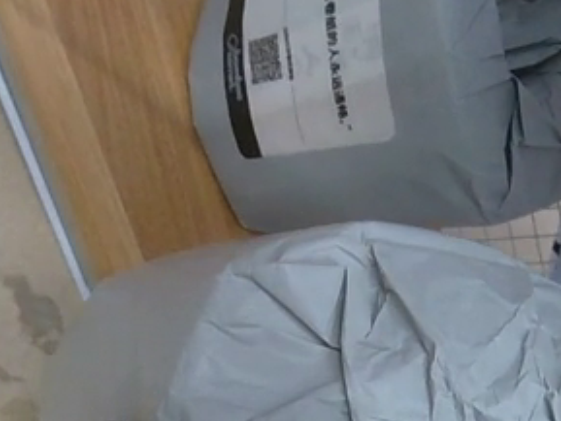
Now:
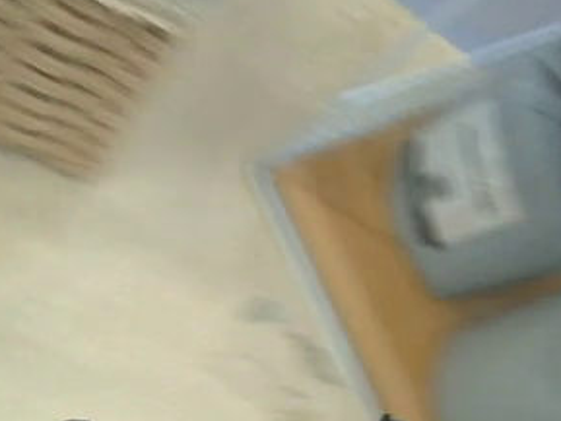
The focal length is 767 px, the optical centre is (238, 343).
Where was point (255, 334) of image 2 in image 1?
out of view
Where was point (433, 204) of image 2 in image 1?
[251, 86]
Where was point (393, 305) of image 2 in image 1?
[178, 234]
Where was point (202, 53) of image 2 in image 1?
out of view
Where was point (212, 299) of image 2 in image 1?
out of view
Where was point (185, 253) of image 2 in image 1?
out of view
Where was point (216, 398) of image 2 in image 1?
out of view
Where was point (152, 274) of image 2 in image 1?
out of view
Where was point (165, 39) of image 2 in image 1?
out of view
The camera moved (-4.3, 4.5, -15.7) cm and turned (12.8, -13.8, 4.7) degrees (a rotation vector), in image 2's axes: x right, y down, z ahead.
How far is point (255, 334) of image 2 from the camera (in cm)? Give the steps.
Same point in image 1: out of view, so can't triangulate
Depth ≈ 41.2 cm
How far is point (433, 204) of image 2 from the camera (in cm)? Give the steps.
Same point in image 1: (251, 86)
Lens distortion: small
Without the rotation = (251, 86) rotated by (-12.8, 13.8, -4.7) degrees = (421, 254)
Parallax in y = 254 − 204 = 50 px
Pixels from centre = 254 − 343 = -89 px
Depth = (focal length × move down − pixels from centre × move ahead) / parallax = (767 × 4.5 − (-89) × (-15.7)) / 50 = (3451.5 − 1397.3) / 50 = 2054.2 / 50 = 41.1 cm
